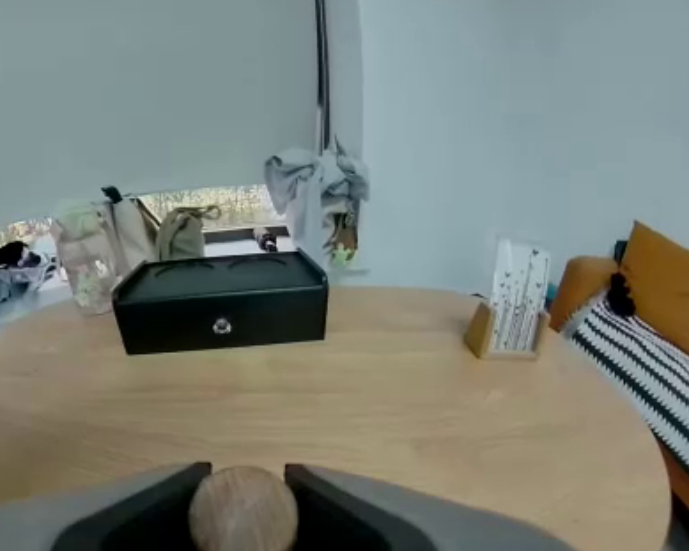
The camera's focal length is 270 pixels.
Along the optical axis, the desk at (399, 403) is offset behind the wooden ball stopper at (241, 518) by 7 in.
The camera sees pixel (470, 183) at a depth of 52 in.
Of pixel (480, 252) and pixel (50, 477), the camera is closer to pixel (50, 477).
